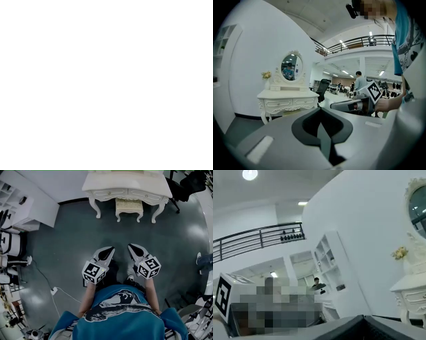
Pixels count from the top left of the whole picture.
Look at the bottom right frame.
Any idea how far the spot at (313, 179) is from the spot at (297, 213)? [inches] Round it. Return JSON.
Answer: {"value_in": 68}
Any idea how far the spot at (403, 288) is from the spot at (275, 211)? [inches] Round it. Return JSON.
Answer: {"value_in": 199}
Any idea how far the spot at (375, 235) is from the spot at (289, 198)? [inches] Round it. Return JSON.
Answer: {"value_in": 180}
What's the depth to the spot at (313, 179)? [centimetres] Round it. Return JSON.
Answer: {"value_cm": 460}
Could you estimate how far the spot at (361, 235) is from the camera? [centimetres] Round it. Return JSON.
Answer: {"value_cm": 142}
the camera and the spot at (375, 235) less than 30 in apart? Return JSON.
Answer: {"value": false}
